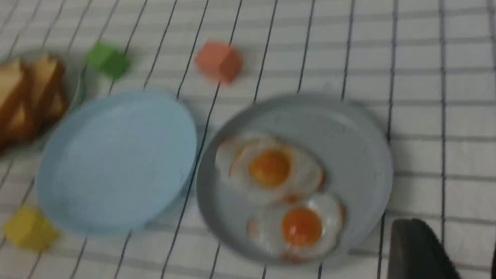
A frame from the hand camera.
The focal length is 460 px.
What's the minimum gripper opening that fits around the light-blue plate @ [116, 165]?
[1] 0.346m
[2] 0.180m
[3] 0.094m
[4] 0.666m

[2]

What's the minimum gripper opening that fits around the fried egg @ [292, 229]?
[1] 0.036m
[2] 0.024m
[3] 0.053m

[3]

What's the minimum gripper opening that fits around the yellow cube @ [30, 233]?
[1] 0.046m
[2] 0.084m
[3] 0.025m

[1]

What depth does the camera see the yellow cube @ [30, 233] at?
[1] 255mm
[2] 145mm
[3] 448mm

[3]

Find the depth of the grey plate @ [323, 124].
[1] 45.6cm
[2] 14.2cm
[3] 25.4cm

[1]

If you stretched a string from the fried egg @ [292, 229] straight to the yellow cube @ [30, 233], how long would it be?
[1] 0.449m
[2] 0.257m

[2]

